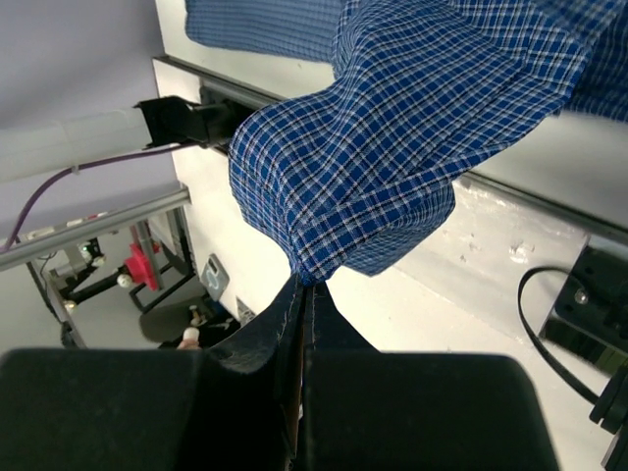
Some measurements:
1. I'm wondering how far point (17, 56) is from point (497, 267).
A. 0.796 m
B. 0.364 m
A. 0.796 m
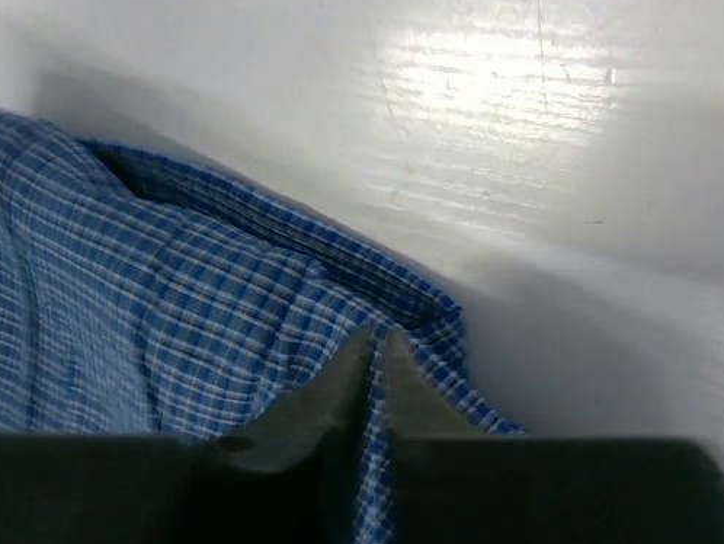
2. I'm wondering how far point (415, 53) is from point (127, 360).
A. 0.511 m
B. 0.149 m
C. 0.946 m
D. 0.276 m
B. 0.149 m
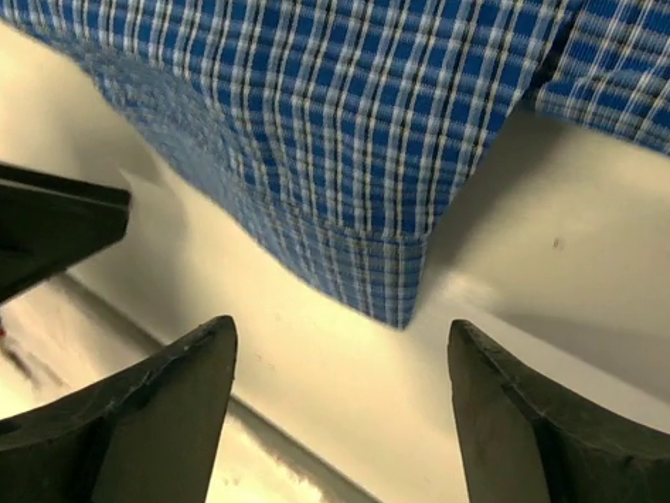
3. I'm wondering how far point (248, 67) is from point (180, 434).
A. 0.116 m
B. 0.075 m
B. 0.075 m
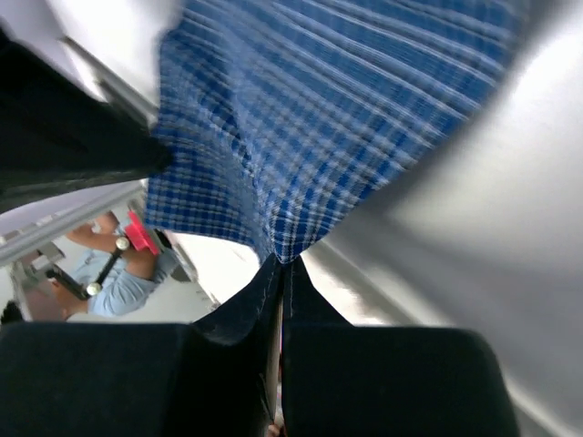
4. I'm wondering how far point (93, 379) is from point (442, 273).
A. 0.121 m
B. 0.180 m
A. 0.121 m
